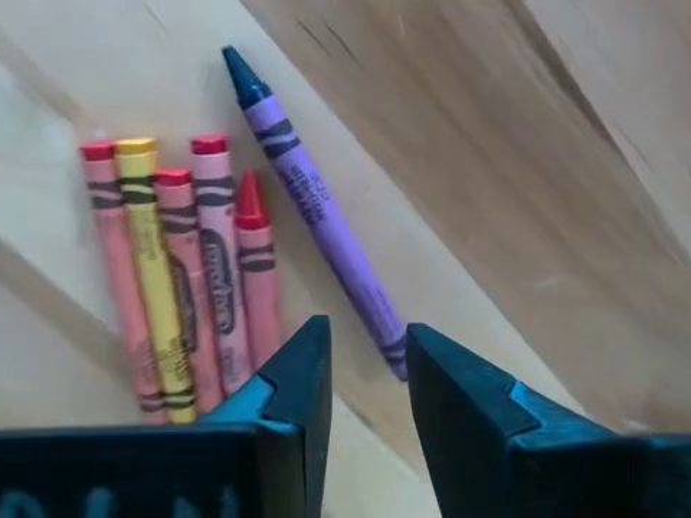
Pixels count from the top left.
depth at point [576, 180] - 0.110 meters.
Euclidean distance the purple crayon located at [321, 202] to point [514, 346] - 0.066 meters.
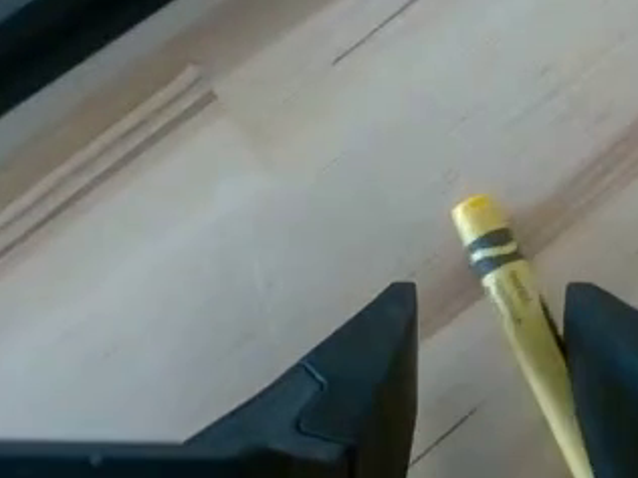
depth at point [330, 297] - 0.125 meters.
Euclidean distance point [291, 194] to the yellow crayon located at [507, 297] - 0.047 meters.
